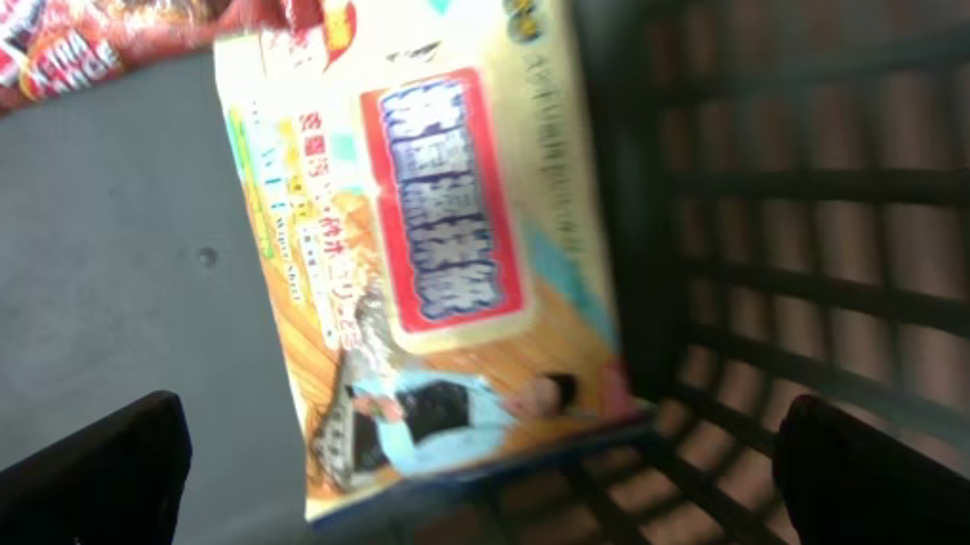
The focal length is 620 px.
Work out whether, in its camera frame, the gripper shifts up or down to point straight at the red foil wrapper. Up in the wrist-cam view.
how far do I still have to push forward to be even with the red foil wrapper
Measure in cm. The red foil wrapper is 12.6cm ahead.
Say whether the arm needs to shift left or right to align with the red foil wrapper. Left for the red foil wrapper.
